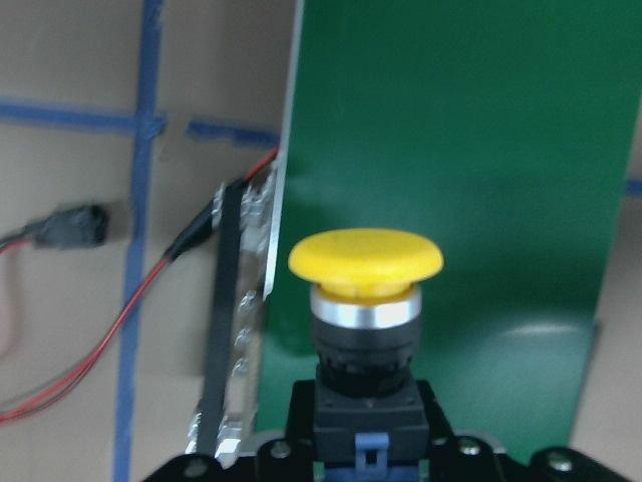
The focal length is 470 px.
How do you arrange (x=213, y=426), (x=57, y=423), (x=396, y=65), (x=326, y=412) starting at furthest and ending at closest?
(x=57, y=423) → (x=213, y=426) → (x=396, y=65) → (x=326, y=412)

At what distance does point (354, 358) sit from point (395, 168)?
93mm

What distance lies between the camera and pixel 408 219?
19.2 centimetres

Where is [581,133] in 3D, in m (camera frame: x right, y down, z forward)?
(0.107, -0.046, 0.194)

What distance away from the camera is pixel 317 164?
0.18 meters

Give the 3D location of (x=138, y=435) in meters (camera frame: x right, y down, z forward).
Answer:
(-0.109, 0.113, 0.274)

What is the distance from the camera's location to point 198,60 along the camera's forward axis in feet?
0.79

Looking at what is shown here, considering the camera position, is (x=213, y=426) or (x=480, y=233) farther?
(x=213, y=426)

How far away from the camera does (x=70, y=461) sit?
0.27 m

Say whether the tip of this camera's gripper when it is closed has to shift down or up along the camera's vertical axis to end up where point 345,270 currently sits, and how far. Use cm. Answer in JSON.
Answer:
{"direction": "up", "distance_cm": 5.0}

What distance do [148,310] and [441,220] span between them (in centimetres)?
16.8

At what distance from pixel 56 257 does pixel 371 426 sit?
0.678 feet

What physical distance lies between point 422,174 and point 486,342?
0.08 metres

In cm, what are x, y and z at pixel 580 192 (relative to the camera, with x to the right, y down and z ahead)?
(10.9, -2.1, 19.8)

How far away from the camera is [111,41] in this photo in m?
0.23

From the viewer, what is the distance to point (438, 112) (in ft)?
0.61

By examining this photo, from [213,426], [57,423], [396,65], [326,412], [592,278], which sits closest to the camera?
[326,412]

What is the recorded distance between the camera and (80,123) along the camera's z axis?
238 millimetres

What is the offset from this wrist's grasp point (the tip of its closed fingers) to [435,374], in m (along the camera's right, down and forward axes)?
(0.036, 0.000, 0.043)

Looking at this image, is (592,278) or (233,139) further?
(233,139)

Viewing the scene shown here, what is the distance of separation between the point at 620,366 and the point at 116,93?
34.8 centimetres

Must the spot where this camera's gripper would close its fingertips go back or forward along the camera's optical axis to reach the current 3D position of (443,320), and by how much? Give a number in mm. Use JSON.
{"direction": "forward", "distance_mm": 40}

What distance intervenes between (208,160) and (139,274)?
2.89 inches

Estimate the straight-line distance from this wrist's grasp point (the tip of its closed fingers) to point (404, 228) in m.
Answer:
0.07

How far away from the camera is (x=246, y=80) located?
0.24m

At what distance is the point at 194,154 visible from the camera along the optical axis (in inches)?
9.77

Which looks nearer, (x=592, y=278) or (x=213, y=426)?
(x=592, y=278)
